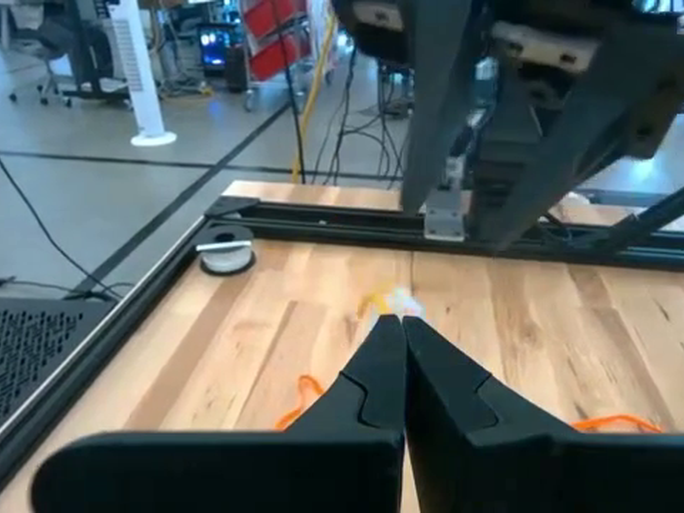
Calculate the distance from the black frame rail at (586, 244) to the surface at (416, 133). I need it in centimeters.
48.6 cm

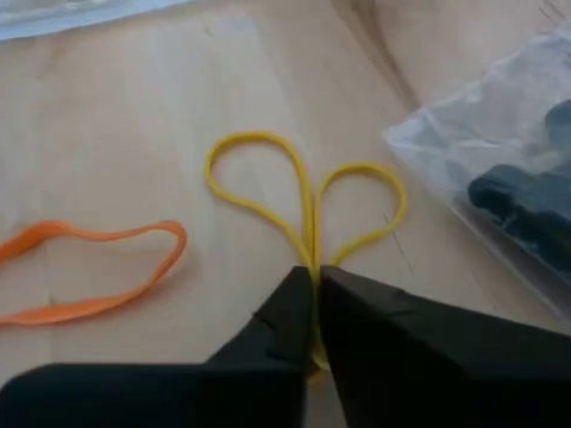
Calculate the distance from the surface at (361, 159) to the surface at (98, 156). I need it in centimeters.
7.7 cm

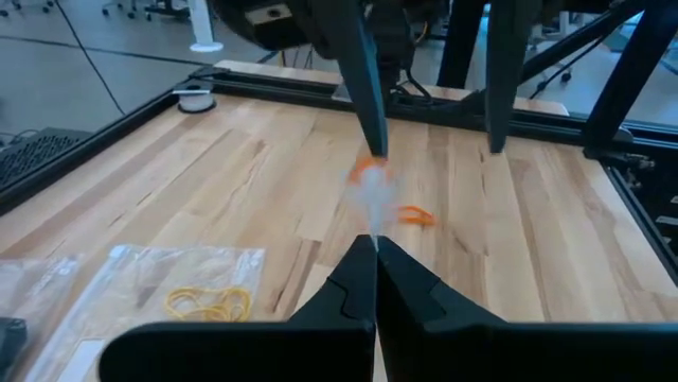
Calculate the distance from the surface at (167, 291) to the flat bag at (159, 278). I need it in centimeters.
1.9 cm

